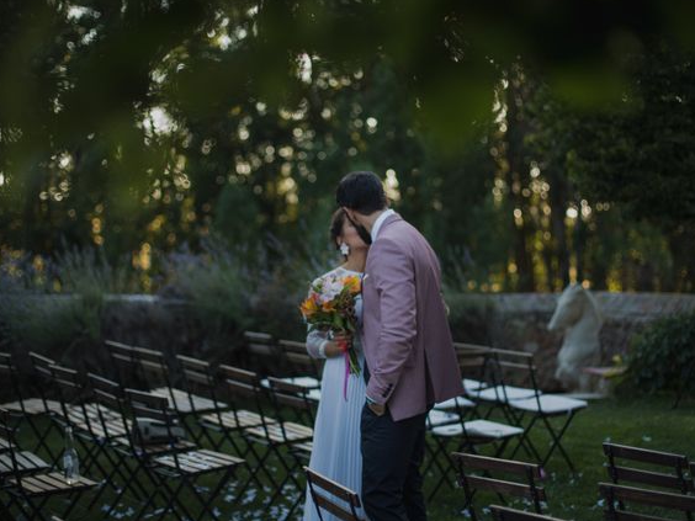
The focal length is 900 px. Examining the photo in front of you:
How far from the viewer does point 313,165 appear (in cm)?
2007

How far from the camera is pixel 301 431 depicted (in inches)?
232

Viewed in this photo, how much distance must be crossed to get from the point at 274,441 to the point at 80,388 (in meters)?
1.27

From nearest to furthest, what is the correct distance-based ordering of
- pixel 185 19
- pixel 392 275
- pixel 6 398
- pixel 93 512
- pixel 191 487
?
pixel 185 19, pixel 392 275, pixel 191 487, pixel 93 512, pixel 6 398

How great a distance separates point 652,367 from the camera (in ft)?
30.7

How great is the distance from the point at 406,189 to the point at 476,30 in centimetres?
1726

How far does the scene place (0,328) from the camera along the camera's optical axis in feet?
30.7

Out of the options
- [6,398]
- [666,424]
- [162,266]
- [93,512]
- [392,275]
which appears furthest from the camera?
[162,266]

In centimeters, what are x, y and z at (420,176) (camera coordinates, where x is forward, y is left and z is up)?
(1816, -148, 169)

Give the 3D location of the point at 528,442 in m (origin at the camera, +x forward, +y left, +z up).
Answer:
(6.52, -1.31, -1.32)

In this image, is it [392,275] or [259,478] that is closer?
[392,275]

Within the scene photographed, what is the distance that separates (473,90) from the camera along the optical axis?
134 centimetres

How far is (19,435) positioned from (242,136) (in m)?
7.15

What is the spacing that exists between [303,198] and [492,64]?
62.2ft

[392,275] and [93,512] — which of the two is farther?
[93,512]

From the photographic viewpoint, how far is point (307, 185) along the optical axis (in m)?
19.9

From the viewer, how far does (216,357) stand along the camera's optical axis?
9.98 m

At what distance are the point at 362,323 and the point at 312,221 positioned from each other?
12.8 meters

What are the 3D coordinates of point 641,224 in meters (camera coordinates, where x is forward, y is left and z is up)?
(16.09, -5.28, 0.64)

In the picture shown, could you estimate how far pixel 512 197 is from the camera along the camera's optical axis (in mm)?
21548

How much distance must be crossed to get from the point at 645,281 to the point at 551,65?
55.9 feet

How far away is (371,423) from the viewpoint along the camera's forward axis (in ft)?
12.0

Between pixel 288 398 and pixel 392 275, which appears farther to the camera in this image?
pixel 288 398
